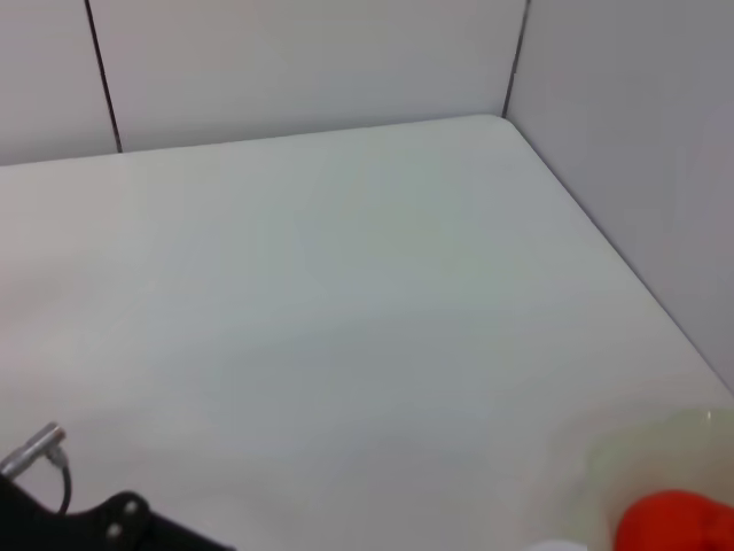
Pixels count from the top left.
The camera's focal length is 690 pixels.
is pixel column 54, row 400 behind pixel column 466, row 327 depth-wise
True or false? False
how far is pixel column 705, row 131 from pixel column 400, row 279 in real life About 24.3 cm.
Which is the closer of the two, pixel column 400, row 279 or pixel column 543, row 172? It looks like pixel column 400, row 279 is nearer.
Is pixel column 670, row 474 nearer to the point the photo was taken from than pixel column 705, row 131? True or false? True
